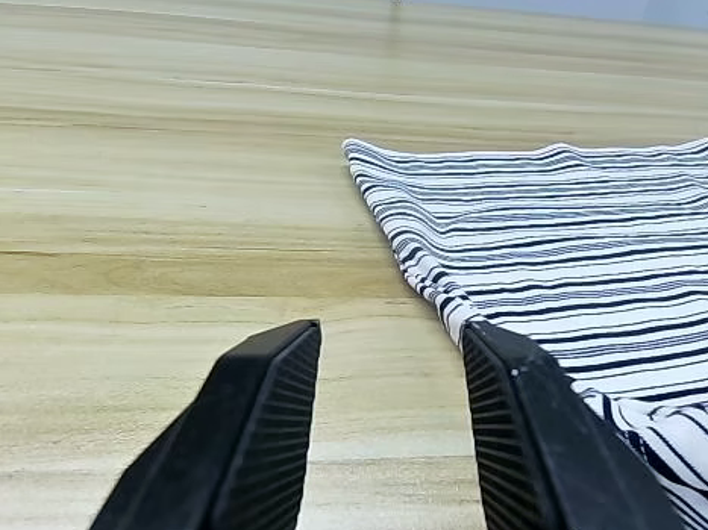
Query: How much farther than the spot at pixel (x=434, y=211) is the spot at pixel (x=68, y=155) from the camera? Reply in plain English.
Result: Depth-wise, the spot at pixel (x=68, y=155) exceeds the spot at pixel (x=434, y=211) by 4.0 cm.
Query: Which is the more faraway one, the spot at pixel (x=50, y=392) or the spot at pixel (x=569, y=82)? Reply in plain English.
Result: Of the spot at pixel (x=50, y=392) and the spot at pixel (x=569, y=82), the one farther from the camera is the spot at pixel (x=569, y=82).
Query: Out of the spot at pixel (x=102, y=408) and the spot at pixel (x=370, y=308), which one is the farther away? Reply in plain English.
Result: Comparing the spot at pixel (x=370, y=308) and the spot at pixel (x=102, y=408), the more distant object is the spot at pixel (x=370, y=308).
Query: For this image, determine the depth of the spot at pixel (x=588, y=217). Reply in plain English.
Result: Looking through the camera, the spot at pixel (x=588, y=217) is about 26.2 cm away.
